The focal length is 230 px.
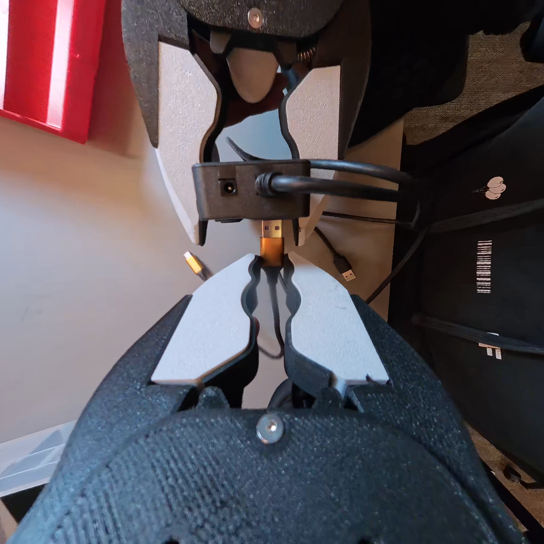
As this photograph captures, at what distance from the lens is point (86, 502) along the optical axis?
0.040m

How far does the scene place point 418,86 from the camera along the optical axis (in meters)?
0.229

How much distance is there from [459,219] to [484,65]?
3.977 feet

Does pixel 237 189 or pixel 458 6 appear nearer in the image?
pixel 237 189

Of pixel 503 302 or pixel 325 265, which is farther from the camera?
pixel 325 265

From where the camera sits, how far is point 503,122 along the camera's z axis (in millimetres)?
249

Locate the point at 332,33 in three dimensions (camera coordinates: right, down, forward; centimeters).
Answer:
(2.6, -10.3, 9.8)

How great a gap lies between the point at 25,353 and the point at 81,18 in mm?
359

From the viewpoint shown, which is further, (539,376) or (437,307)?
(437,307)

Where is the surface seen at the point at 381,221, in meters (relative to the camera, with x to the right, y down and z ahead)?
(0.126, -0.058, 0.263)

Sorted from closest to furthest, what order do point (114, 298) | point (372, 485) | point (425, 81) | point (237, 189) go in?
point (372, 485) < point (237, 189) < point (425, 81) < point (114, 298)

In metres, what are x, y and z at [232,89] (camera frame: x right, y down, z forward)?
(-0.023, -0.104, 0.131)

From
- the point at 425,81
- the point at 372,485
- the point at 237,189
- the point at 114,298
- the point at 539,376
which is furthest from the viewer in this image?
the point at 114,298

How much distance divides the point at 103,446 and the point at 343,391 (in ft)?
0.191

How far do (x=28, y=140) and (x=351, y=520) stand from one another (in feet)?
1.252

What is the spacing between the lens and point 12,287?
0.885 feet

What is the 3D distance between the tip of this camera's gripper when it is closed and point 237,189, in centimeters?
6.2

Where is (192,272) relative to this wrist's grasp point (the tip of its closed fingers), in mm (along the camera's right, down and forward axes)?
(-96, 10, 132)

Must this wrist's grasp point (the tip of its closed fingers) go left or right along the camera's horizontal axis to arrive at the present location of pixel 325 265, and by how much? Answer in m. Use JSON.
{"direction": "right", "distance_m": 0.066}

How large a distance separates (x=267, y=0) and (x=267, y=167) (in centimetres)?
6.6

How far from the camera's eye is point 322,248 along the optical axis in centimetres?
27.7

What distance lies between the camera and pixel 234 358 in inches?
2.72

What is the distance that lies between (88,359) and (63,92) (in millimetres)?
288

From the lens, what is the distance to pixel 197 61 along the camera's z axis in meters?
0.098

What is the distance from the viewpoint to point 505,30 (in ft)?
0.711

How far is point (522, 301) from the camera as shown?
0.188 meters

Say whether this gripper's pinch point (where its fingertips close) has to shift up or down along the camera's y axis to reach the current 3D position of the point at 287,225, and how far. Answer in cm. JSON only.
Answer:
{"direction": "up", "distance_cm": 4.5}
